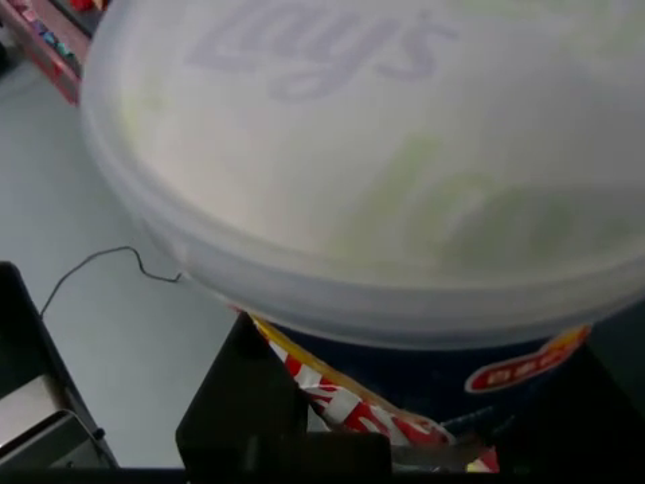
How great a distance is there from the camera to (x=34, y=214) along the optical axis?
1780 mm

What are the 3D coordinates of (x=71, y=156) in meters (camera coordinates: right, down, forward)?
(-1.041, -0.356, 1.907)

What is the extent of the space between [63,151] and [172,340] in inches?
44.48

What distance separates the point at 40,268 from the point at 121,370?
1.892 ft

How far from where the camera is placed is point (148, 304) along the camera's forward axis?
141.7 centimetres

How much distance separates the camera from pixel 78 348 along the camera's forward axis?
1406mm

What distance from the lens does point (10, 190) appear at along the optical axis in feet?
6.222

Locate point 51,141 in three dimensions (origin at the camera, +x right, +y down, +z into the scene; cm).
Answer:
(-117.9, -43.8, 200.3)

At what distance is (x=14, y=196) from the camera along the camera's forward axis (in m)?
1.867

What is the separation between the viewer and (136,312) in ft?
4.646

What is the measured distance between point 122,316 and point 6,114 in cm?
146.3

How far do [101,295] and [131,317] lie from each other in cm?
16.5

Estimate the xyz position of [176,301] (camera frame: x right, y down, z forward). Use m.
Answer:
(-0.445, 0.184, 1.388)

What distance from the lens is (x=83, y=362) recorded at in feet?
4.503

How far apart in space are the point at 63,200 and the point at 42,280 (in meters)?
0.348

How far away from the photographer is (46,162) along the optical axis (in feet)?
6.347

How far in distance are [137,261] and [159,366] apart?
15.64 inches

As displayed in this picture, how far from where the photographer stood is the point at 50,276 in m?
1.585
